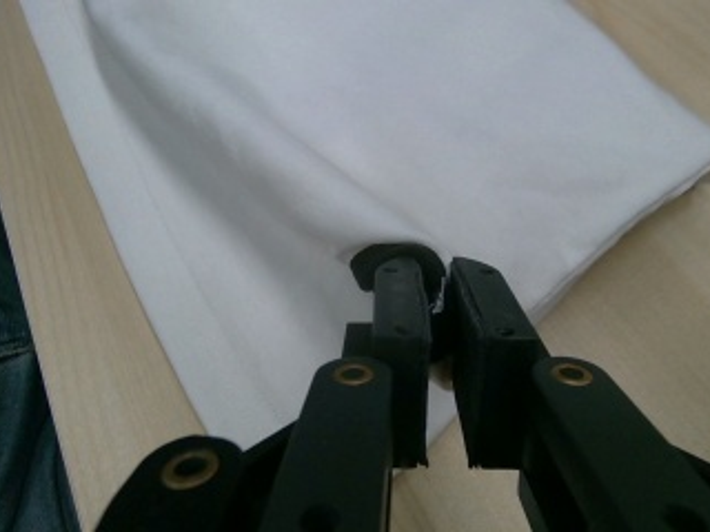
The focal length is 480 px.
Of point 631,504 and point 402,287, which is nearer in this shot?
point 631,504

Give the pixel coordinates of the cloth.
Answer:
(384, 134)

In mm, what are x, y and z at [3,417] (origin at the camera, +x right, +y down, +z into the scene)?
(-148, 64, 211)

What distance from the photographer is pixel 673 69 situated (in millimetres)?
185

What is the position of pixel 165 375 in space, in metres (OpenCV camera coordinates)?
(-0.057, 0.033, 0.149)

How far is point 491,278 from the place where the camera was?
0.094m

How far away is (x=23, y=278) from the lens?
16.7 cm

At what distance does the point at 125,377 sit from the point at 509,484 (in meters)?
0.116

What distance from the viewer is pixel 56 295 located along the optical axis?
0.537 feet

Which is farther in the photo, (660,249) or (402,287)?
(660,249)

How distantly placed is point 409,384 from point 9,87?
0.219 m

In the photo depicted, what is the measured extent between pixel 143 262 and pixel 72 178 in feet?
0.170

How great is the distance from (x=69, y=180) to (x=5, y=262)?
0.300 ft

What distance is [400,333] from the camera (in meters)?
0.079

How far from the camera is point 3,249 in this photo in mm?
245

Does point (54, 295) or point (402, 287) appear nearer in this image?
point (402, 287)

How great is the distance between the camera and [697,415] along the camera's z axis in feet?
0.430

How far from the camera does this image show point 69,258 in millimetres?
169
